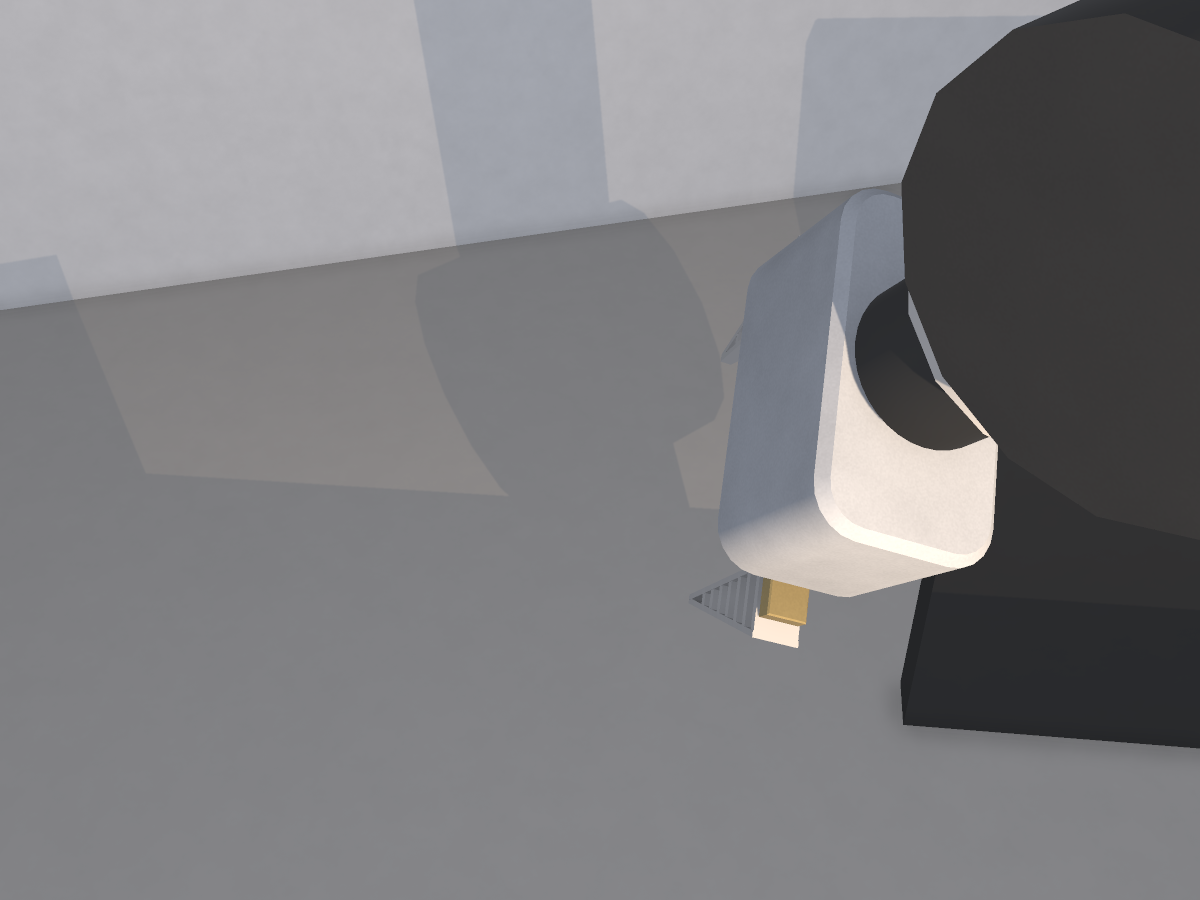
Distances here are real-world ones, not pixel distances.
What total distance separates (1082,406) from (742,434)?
149 mm

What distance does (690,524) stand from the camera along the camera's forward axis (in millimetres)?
2224

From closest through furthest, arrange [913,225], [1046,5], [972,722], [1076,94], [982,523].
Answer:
[1076,94], [913,225], [982,523], [972,722], [1046,5]

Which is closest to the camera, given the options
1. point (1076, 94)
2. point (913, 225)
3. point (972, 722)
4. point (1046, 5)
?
point (1076, 94)

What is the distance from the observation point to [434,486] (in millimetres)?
2314

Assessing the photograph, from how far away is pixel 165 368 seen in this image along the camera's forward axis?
102.14 inches

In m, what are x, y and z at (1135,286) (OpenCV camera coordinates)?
(0.094, -0.029, 0.225)

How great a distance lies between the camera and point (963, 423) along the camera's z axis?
1.075 feet

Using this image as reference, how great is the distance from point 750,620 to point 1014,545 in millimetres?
1313

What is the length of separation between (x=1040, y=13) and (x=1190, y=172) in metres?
2.905

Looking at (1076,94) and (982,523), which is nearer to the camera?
(1076,94)

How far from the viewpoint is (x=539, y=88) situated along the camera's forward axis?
8.821ft

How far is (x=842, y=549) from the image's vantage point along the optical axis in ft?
1.140

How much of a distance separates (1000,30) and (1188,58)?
9.448ft

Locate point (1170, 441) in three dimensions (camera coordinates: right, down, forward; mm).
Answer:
(104, -2, 234)

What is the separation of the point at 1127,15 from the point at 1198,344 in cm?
5.7

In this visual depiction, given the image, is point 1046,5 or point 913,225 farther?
point 1046,5

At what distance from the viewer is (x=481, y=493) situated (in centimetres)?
229.7

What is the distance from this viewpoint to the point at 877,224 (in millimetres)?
364

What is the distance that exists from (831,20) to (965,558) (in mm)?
2589

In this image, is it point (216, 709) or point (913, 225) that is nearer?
point (913, 225)

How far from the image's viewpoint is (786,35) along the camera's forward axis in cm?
272.8

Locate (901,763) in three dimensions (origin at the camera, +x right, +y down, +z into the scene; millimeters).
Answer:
(436, 454, 1854)
